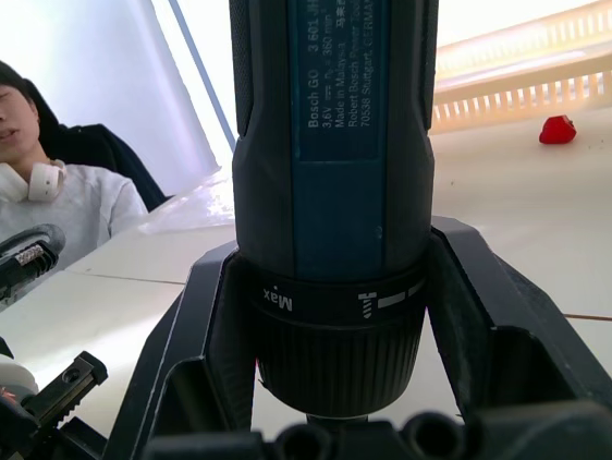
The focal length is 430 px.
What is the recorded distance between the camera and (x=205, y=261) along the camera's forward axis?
84mm

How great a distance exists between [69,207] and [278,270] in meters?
0.97

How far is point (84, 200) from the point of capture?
2.998 feet

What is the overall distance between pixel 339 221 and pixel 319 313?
0.02 m

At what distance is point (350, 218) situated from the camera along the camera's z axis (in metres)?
0.07

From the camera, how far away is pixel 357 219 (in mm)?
69

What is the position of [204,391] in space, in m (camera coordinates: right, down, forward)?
(-0.015, 0.024, 0.062)

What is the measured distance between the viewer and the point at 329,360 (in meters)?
0.08

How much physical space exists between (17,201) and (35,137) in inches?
5.33

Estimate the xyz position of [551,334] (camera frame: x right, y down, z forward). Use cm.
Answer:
(3.5, 1.5, 6.1)

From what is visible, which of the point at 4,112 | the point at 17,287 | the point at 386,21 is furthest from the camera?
the point at 4,112

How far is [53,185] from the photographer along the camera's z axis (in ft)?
2.85

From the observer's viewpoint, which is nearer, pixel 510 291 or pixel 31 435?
pixel 510 291

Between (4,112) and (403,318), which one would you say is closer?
(403,318)

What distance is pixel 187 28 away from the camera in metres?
1.07

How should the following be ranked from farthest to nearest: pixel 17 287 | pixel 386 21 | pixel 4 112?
pixel 4 112 → pixel 17 287 → pixel 386 21

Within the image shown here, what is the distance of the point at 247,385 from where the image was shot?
0.260 feet

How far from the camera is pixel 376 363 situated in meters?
0.08

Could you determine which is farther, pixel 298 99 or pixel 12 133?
pixel 12 133

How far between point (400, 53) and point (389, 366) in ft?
0.19

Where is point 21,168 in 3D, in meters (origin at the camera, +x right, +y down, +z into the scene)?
(-0.590, -0.127, 0.848)

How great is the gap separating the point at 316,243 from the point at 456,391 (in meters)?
0.04

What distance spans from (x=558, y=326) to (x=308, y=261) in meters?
0.04
